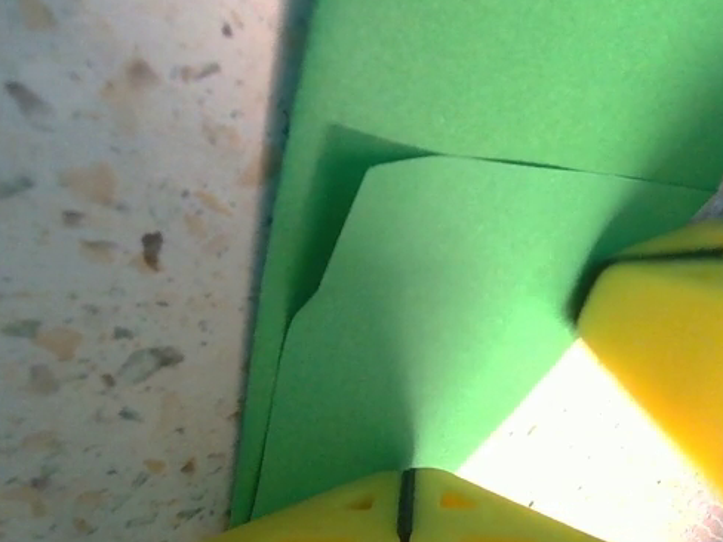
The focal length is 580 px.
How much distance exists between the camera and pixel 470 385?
0.091m

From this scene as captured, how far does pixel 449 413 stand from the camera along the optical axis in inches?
3.56

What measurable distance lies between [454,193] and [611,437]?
10.0 centimetres

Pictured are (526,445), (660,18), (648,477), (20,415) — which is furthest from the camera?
(648,477)

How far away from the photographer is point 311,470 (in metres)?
0.077

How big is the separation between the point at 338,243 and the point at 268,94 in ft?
0.058

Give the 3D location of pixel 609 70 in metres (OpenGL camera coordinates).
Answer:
(0.034, 0.027, -0.077)

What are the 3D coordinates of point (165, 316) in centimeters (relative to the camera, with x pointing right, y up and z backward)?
(-1.9, -0.4, -5.6)

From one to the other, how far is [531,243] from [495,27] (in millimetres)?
32

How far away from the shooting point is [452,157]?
2.66 inches

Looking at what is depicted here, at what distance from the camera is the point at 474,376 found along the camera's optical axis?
0.090 meters

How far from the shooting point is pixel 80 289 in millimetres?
51

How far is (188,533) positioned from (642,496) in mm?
163

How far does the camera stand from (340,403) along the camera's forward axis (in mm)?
74

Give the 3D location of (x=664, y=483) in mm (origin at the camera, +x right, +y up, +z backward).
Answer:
(104, -73, -189)

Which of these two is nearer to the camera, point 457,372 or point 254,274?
point 254,274

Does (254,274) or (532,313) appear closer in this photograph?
(254,274)

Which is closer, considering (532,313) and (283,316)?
(283,316)

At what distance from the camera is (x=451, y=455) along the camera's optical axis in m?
0.096

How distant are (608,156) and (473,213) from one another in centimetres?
2.7

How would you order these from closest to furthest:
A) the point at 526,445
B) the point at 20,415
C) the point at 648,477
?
the point at 20,415
the point at 526,445
the point at 648,477

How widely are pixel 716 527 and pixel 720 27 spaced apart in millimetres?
297

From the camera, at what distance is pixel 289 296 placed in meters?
0.063
